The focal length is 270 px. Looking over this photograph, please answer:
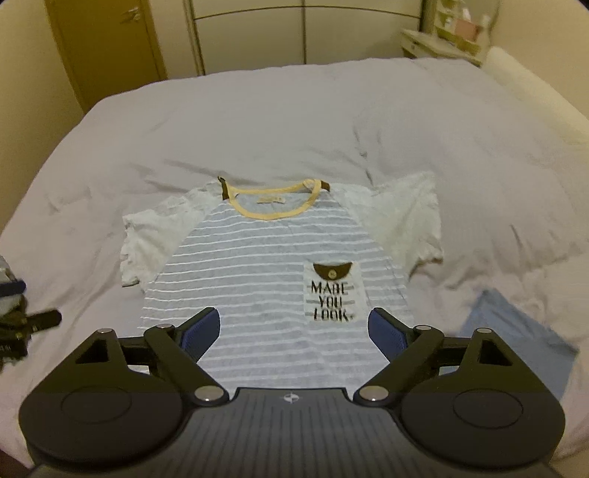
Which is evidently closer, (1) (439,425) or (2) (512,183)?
(1) (439,425)

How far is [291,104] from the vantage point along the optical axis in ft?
2.589

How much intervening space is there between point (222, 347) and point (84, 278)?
36.0 cm

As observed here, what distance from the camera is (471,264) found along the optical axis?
0.429 metres

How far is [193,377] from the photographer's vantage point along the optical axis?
62 mm

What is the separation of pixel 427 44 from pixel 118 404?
189.6 cm

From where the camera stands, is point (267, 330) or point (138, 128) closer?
point (267, 330)

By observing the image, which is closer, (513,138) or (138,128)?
(513,138)

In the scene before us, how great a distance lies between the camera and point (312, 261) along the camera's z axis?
1.556 ft

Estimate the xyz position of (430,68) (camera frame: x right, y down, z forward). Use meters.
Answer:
(0.560, -0.712, 0.888)

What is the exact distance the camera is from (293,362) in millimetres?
367

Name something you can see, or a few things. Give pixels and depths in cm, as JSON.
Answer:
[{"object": "flat striped T-shirt", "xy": [265, 265], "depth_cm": 47.5}]

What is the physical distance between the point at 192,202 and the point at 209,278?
0.196 metres

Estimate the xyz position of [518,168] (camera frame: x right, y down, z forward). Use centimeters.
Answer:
(54.5, -18.0, 49.6)

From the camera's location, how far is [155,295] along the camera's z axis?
17.28 inches

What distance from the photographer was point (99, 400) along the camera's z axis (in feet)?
0.143

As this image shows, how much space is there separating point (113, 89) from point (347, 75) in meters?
1.950

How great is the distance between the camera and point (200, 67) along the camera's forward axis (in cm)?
175.9
